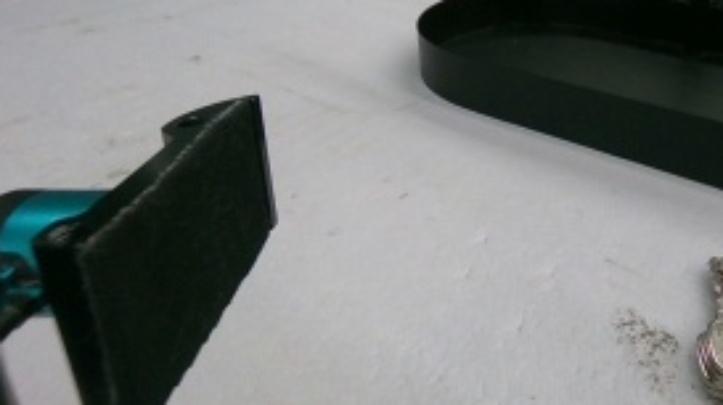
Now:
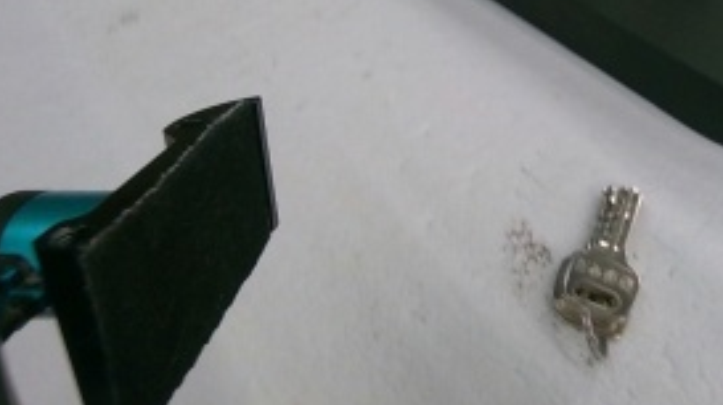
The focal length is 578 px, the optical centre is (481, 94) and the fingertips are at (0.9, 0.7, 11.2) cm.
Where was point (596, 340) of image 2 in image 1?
out of view
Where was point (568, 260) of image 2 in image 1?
[704, 336]
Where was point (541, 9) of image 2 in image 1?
[572, 116]
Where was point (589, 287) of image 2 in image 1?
out of view
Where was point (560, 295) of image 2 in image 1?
[715, 374]
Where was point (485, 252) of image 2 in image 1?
[599, 348]
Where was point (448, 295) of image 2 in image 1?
[572, 403]
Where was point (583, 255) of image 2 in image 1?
[720, 325]
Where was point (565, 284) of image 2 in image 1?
[716, 360]
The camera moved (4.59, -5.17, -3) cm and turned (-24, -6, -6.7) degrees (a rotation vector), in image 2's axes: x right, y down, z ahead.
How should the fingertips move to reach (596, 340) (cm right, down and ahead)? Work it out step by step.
Match in image 1: out of view, so can't triangulate
Depth ≈ 18.6 cm
Right of the camera = (x − centre x) × depth ÷ focal length = (596 − 481) × 18.6 ÷ 578 = 3.7 cm
Down from the camera = (y − centre y) × depth ÷ focal length = (340 − 94) × 18.6 ÷ 578 = 7.9 cm
From the fingertips = (right, down, depth) − fingertips = (3.7, 7.9, 18.6) − (0.9, 0.7, 11.2) = (2.8, 7.2, 7.4) cm
Between the fingers? no
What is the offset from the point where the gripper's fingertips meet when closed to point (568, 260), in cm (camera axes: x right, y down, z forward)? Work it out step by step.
Match in image 1: (704, 336)
Lens distortion: small
Corrected for the turn = (704, 336) rotated by (24, 6, 6.7) degrees = (739, 112)
Shift in x = 739 − 568 = 171 px
Pixels from centre = 739 − 481 = 258 px
Depth = (focal length × move right − pixels from centre × move ahead) ÷ shift = (578 × 4.59 − 258 × (-3)) ÷ 171 = (2653.02 − (-774)) ÷ 171 = 3427.02 ÷ 171 = 20.0 cm
Right of the camera = (x − centre x) × depth ÷ focal length = (568 − 481) × 20.0 ÷ 578 = 3.0 cm
Down from the camera = (y − centre y) × depth ÷ focal length = (260 − 94) × 20.0 ÷ 578 = 5.7 cm
From the fingertips = (right, down, depth) − fingertips = (3.0, 5.7, 20.0) − (0.9, 0.7, 11.2) = (2.1, 5.0, 8.8) cm
Between the fingers? no
